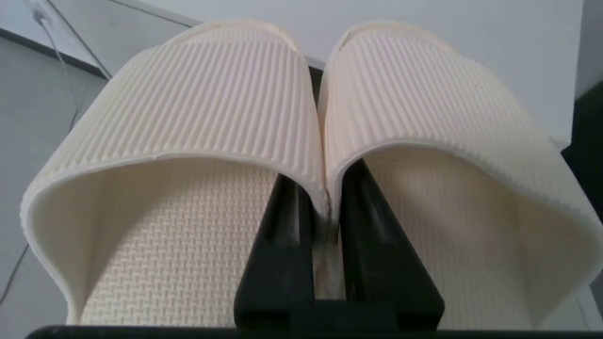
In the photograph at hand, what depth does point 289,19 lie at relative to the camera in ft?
1.277

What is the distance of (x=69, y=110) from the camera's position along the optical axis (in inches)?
58.60

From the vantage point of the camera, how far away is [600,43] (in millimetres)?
428

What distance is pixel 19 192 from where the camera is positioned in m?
1.282

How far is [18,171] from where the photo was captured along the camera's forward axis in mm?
1339

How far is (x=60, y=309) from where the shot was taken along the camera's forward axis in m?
1.059

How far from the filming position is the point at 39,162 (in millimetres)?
1351
